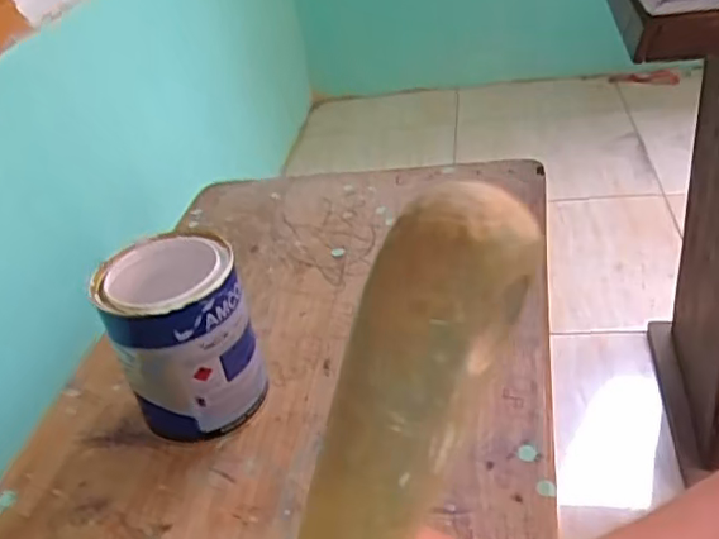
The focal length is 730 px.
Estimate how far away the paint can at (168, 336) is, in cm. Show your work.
Endpoints: (142, 240), (227, 432)
Physical size ≈ 15.5 cm
Apparent size = √((227 − 142)² + (432 − 240)²) = 210 px
Depth = focal length × physical size / apparent size = 730 × 15.5 / 210 = 53.9 cm
